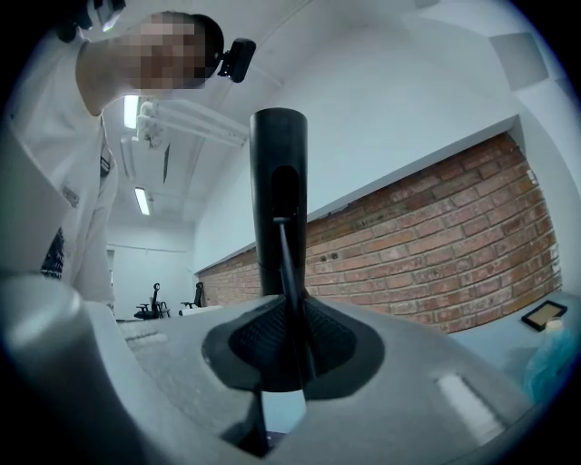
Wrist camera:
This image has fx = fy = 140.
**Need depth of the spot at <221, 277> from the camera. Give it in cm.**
187.4 cm

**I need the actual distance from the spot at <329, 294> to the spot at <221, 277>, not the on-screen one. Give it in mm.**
1810 mm

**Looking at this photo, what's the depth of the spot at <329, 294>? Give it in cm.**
67.5 cm

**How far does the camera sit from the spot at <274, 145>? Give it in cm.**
9.2 cm

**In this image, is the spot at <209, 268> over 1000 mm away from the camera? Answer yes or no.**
yes

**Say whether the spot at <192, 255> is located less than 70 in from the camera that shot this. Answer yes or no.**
no

